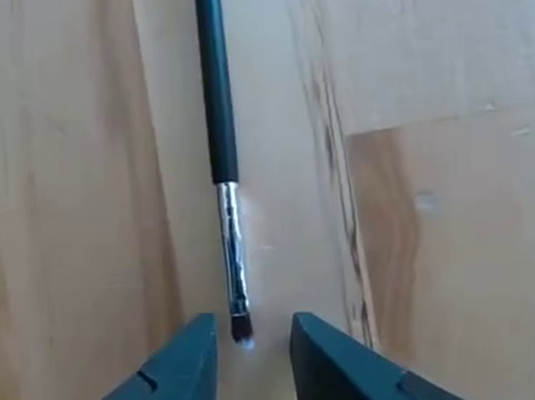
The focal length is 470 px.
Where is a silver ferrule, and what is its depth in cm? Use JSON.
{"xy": [232, 244], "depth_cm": 10.0}
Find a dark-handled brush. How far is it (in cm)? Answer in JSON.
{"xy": [216, 83], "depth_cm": 9.9}
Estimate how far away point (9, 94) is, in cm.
10.6
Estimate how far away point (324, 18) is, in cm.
9.9
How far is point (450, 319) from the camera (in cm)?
9.7
